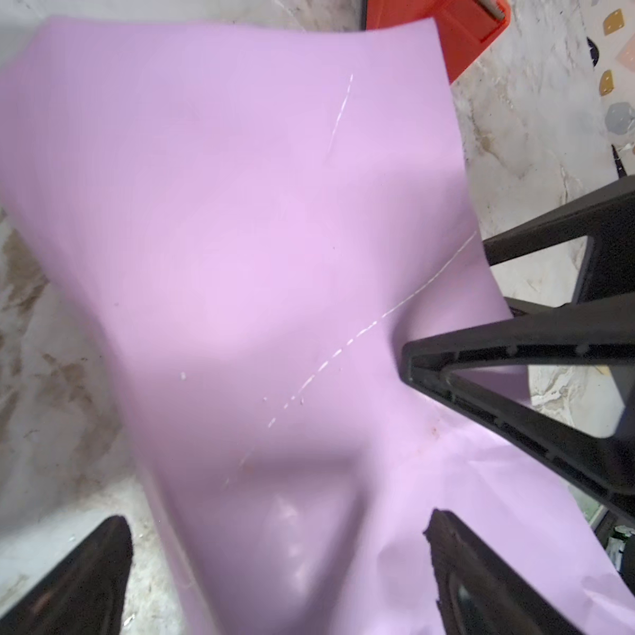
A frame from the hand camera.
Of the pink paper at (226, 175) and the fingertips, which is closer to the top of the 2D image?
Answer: the pink paper at (226, 175)
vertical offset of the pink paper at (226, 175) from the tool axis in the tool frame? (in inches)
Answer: 3.2 up
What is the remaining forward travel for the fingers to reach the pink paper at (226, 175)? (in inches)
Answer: 1.2
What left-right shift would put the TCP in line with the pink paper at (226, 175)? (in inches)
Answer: 0.5 to the left
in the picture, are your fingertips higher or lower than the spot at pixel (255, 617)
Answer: higher
